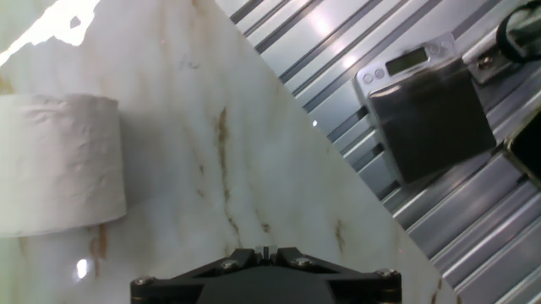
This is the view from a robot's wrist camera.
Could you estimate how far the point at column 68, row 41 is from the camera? 39.5 cm
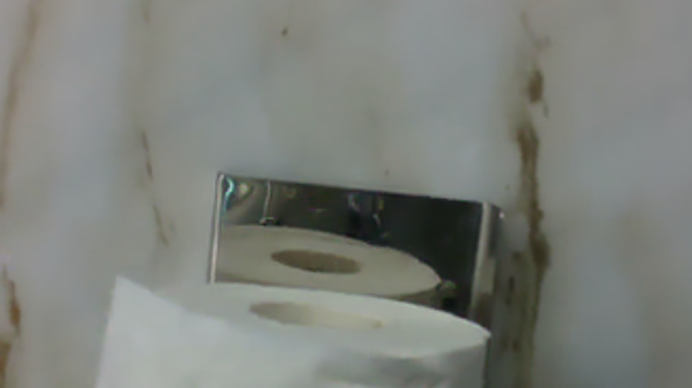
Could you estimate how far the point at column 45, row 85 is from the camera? 33.9 cm
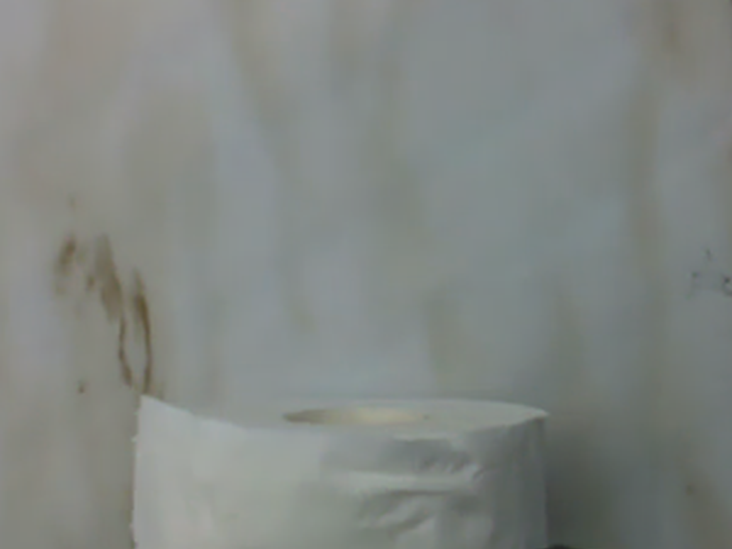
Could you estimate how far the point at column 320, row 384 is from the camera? 35.5 cm
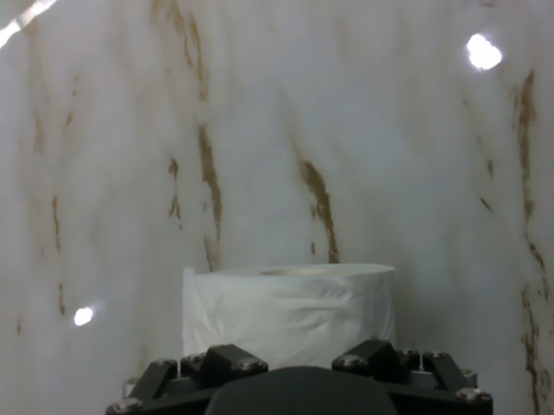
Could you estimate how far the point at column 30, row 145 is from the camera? 36.4 cm
